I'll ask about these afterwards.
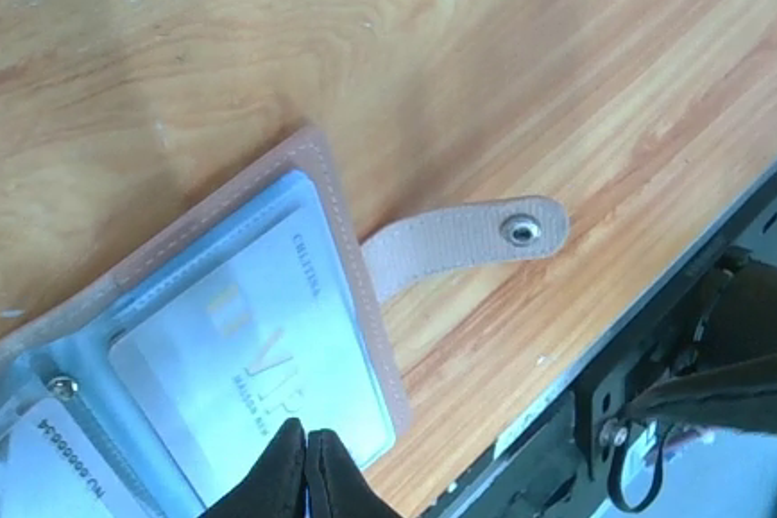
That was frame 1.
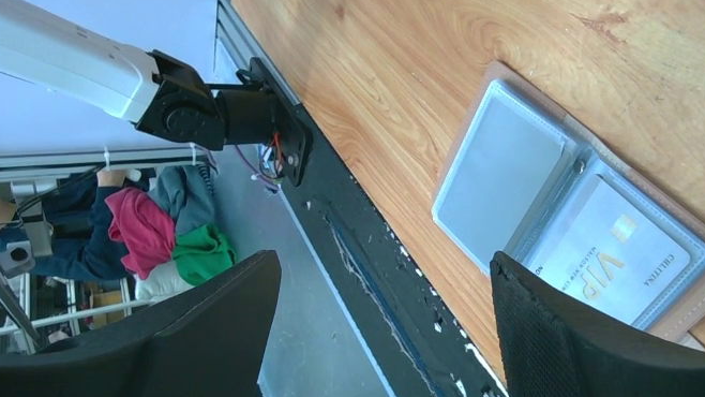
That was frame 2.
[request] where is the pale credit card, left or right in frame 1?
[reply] left
